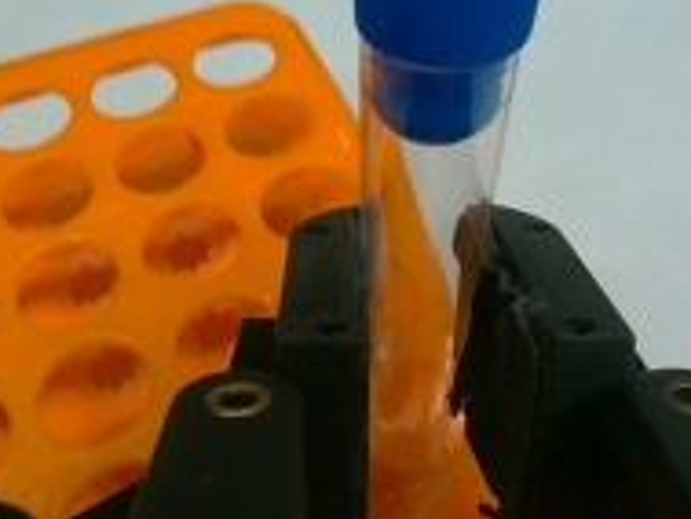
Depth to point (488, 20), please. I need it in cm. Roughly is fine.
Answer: That's 5 cm.
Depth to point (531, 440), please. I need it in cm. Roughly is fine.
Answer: That's 8 cm.
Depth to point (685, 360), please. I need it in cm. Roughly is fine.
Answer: That's 18 cm.
